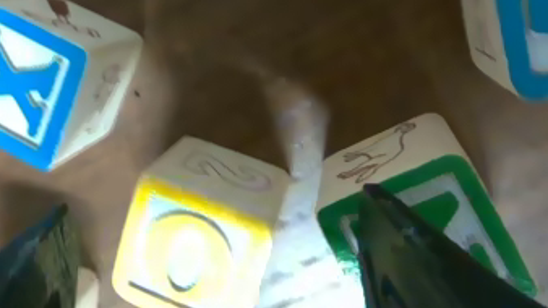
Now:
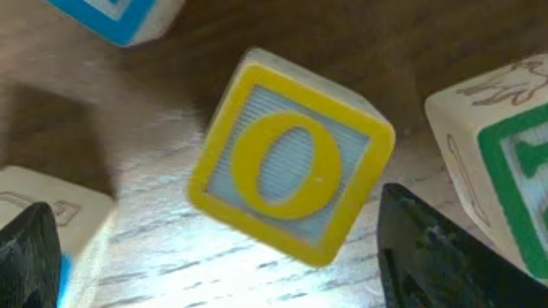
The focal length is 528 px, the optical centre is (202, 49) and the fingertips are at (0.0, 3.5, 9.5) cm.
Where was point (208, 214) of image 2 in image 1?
[136, 305]
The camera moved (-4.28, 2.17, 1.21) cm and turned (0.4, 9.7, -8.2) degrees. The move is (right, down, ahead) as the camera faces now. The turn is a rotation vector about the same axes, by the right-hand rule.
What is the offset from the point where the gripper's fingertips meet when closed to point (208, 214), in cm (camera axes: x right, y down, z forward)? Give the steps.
Match in image 1: (136, 305)
Lens distortion: small
With the camera's turn undone = (136, 305) rotated by (-0.4, -9.7, 8.2) degrees = (4, 301)
Parallax in x = 4 - 208 = -204 px
Pixels from centre = 4 - 202 = -198 px
Depth = (focal length * move right - pixels from centre * move ahead) / parallax = (528 * (-4.28) - (-198) * 1.21) / (-204) = (-2259.84 - (-239.58)) / (-204) = -2020.26 / (-204) = 9.9 cm
Right of the camera = (x - centre x) * depth / focal length = (208 - 202) * 9.9 / 528 = 0.1 cm
Down from the camera = (y - centre y) * depth / focal length = (214 - 49) * 9.9 / 528 = 3.1 cm
Offset = (right, down, depth) - fingertips = (0.1, 3.1, 9.9) - (0.0, 3.5, 9.5) = (0.1, -0.4, 0.4) cm
Between the fingers? maybe
